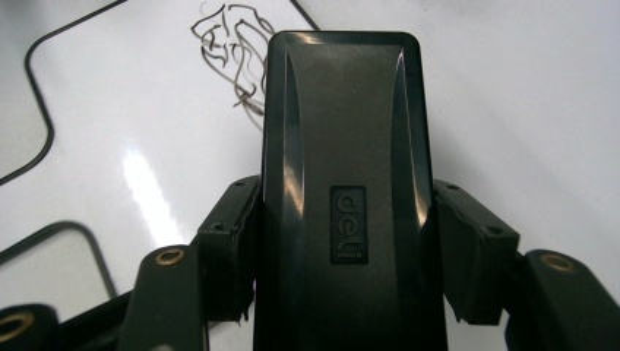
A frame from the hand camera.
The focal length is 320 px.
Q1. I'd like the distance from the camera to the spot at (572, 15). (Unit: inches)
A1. about 7.4 inches

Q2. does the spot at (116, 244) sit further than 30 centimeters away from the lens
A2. nope

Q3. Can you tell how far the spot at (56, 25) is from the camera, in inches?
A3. about 8.2 inches

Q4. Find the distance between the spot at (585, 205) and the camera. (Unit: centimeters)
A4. about 15.1 centimeters

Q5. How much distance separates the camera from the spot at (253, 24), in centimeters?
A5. about 19.4 centimeters

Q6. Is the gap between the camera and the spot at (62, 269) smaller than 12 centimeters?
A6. nope

